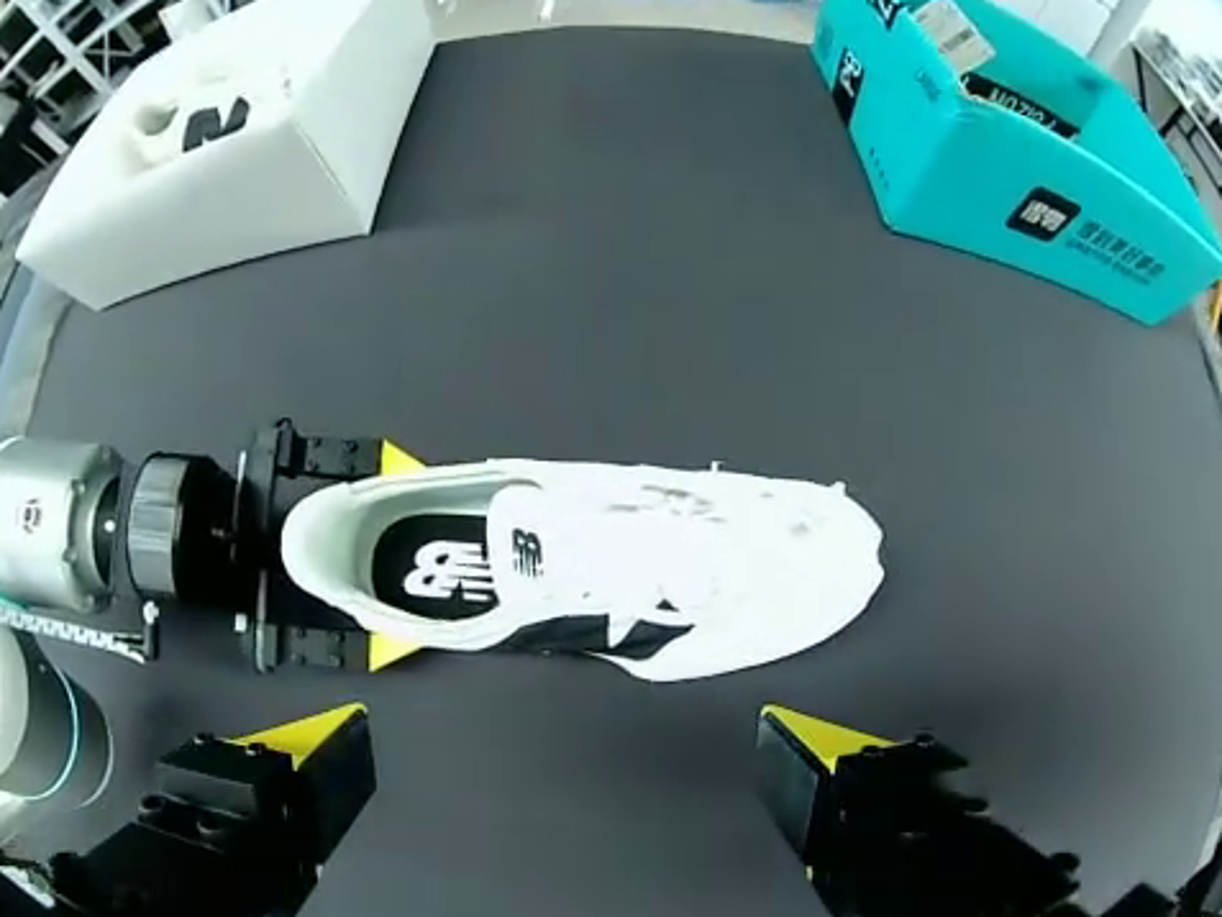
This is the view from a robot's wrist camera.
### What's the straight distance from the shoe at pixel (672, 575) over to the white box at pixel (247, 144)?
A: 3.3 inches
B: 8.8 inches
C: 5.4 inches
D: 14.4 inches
D

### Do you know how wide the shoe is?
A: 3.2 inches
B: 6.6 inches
A

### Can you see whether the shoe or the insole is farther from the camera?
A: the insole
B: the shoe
A

